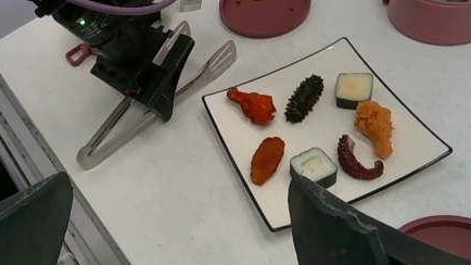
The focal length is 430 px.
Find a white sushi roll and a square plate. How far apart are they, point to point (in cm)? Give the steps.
White sushi roll: at (313, 163), depth ≈ 46.2 cm
Square plate: at (419, 149), depth ≈ 46.3 cm
Difference across the image ≈ 11.9 cm
Depth difference = 46.3 - 46.2 = 0.1 cm
Distance = √(difference across the image² + depth difference²) = √(11.9² + 0.1²) = 11.9 cm
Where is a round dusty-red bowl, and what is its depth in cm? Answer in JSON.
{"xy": [429, 21], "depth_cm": 55.0}
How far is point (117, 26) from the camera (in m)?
0.439
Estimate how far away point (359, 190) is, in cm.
45.4
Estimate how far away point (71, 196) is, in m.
0.151
